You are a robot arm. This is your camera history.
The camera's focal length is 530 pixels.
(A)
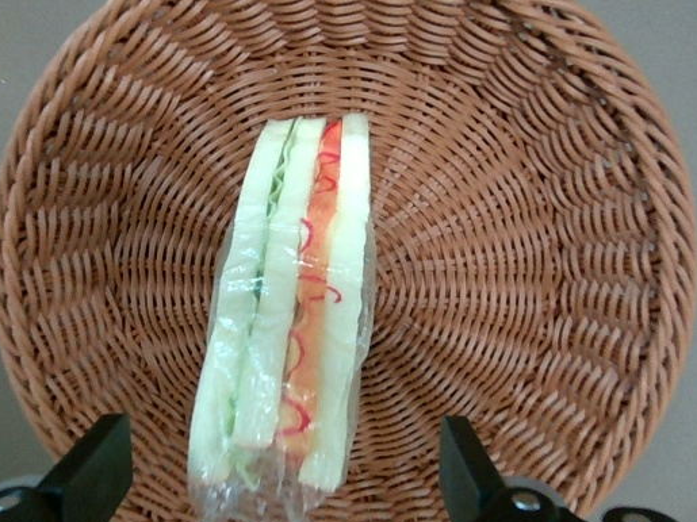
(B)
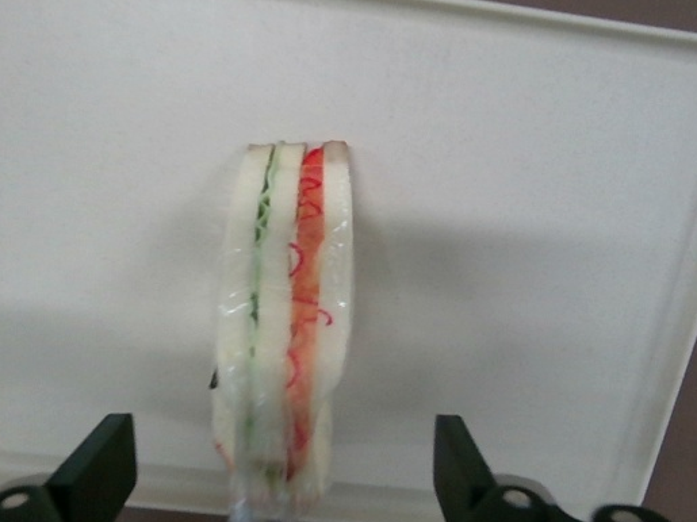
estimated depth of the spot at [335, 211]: 7.6 inches
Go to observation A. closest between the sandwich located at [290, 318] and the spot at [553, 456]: The sandwich located at [290, 318]
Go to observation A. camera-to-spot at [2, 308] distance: 8.6 inches
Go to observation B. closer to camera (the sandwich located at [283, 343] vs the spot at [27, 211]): The sandwich located at [283, 343]
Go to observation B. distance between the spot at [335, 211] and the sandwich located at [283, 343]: 2.0 inches
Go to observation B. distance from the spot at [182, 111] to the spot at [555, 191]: 6.9 inches
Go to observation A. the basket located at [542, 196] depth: 9.9 inches
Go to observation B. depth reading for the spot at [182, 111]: 9.1 inches
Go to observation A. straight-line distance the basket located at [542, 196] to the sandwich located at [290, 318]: 5.8 inches
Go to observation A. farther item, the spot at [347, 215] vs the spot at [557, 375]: The spot at [557, 375]
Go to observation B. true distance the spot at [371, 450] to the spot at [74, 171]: 8.1 inches
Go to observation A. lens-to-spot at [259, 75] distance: 9.4 inches
